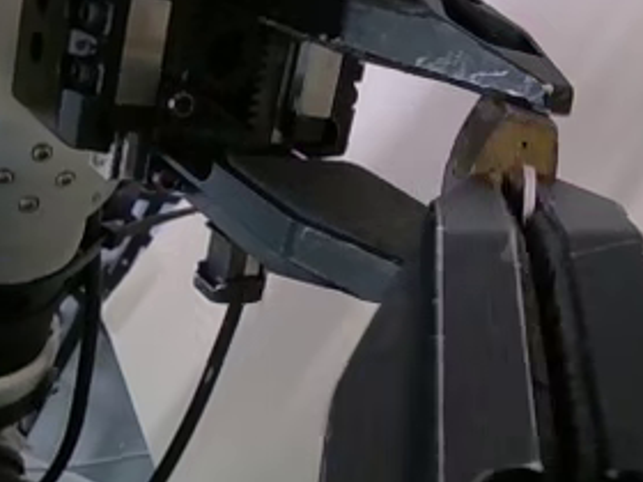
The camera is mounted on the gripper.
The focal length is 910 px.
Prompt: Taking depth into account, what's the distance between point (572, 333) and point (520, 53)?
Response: Roughly 5.5cm.

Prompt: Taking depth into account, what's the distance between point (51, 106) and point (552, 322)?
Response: Roughly 11.3cm.

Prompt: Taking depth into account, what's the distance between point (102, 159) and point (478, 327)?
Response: Roughly 11.1cm.

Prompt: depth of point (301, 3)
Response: Roughly 13.7cm.

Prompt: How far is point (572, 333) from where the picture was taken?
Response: Roughly 6.6cm.

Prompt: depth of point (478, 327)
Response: Roughly 6.6cm.

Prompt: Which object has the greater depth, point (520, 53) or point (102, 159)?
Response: Point (102, 159).

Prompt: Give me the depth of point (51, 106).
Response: Roughly 15.8cm.

